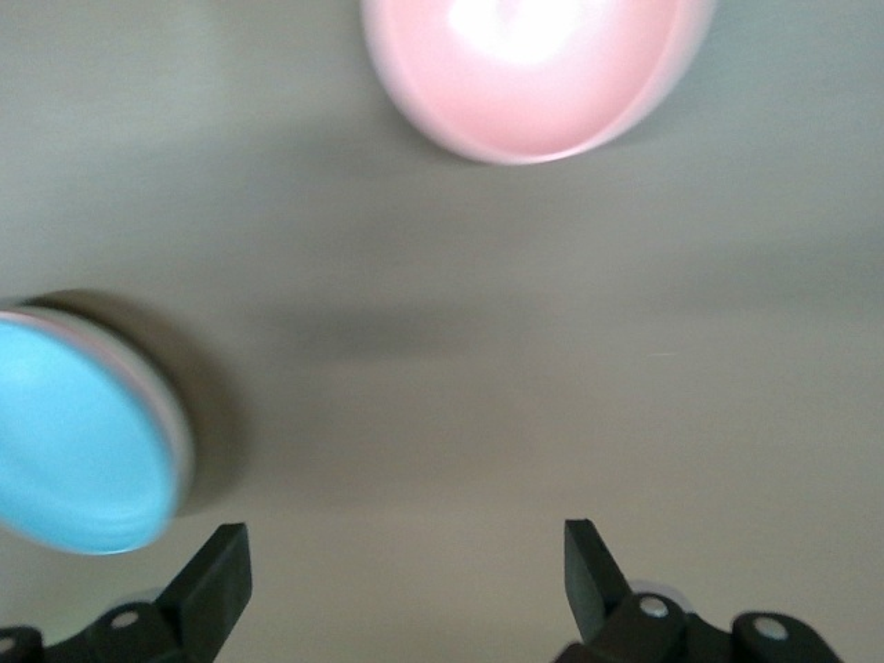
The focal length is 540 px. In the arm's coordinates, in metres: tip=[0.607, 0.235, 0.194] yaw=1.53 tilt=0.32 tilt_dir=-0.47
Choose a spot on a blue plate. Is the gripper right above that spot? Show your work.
Blue plate: at (69, 437)
Going straight down, the gripper lands at: (466, 307)
Gap right in the image ≈ -0.293 m
Gap up in the image ≈ -0.104 m
Image right, in the arm's axes = (cos(yaw), sin(yaw)) = (cos(1.53), sin(1.53)) = (0.041, 0.999)
Image up, in the arm's axes = (-sin(yaw), cos(yaw)) = (-0.999, 0.041)
Move = gap right · image right + gap up · image up = -0.293 · (0.041, 0.999) + (-0.104) · (-0.999, 0.041) = (0.092, -0.297) m
New position = tip + move = (0.607, 0.235) + (0.092, -0.297) = (0.699, -0.062) m
Length of the move = √(0.092² + (-0.297)²) = 0.311 m
Lined up (within 0.02 m)? 0.311 ≥ 0.02, so no
